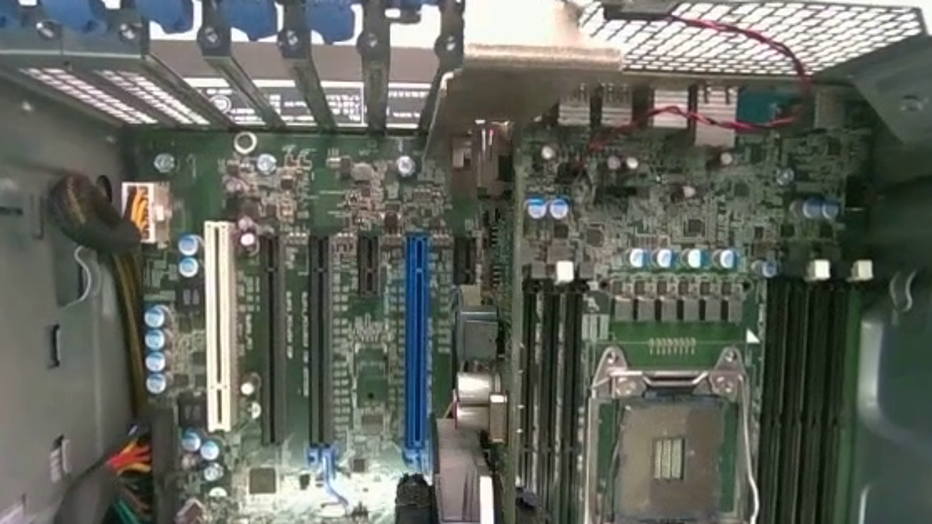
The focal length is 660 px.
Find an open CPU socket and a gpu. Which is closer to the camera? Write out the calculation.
Open CPU socket: pixel (667, 453), depth ≈ 29.9 cm
Gpu: pixel (466, 471), depth ≈ 13.6 cm
Compare the depths: 13.6 < 29.9
Closer: gpu
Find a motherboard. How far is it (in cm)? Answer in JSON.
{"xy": [350, 212], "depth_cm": 28.0}
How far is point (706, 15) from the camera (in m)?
0.19
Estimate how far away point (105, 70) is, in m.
0.18
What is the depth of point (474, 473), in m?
0.14
